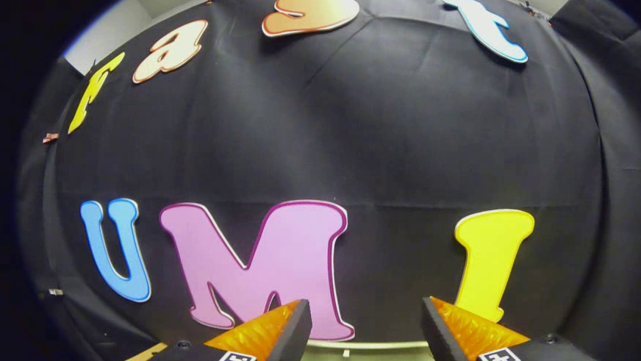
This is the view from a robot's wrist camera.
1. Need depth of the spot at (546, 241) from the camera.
10.1 inches
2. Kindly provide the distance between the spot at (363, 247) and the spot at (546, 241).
13.5 inches
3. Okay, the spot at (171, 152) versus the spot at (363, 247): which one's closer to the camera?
the spot at (363, 247)
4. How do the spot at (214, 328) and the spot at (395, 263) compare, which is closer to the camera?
the spot at (395, 263)
